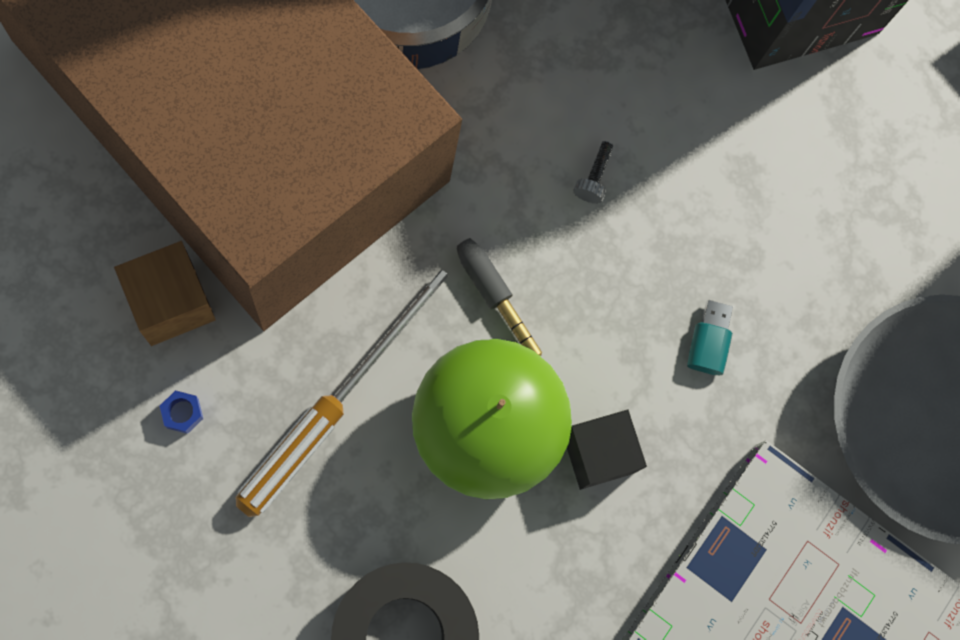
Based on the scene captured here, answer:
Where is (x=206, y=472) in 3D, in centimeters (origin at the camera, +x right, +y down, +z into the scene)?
(-11.8, 6.6, 54.0)

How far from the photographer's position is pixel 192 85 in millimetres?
499

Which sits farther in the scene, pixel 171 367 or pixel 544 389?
pixel 171 367

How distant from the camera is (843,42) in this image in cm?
61.2

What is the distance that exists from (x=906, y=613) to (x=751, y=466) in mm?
90

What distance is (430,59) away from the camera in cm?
57.9

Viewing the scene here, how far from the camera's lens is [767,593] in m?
0.534

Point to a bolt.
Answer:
(592, 184)

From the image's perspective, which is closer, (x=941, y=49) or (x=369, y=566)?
(x=369, y=566)

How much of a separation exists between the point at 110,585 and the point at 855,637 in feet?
1.039

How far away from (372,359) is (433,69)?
0.477 ft

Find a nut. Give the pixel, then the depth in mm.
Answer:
(172,402), 539 mm

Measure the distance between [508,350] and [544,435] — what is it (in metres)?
0.038

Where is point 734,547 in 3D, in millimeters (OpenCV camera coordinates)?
(110, 98, 537)

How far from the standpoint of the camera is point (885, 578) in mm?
540

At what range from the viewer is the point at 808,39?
59.0 cm

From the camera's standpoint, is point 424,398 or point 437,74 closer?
point 424,398

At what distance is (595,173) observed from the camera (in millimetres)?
578

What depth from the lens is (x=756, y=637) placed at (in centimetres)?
52.9
